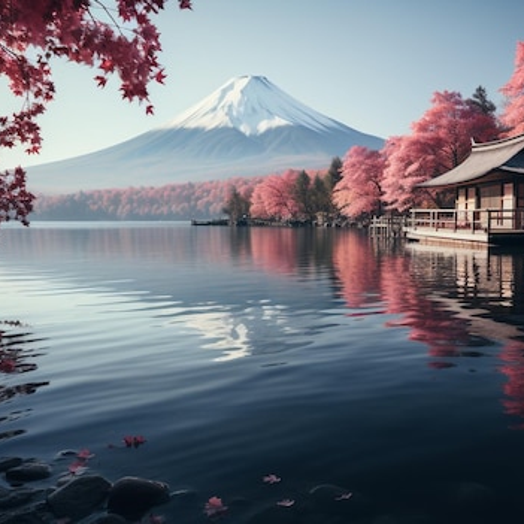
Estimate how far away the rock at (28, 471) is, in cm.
369.9
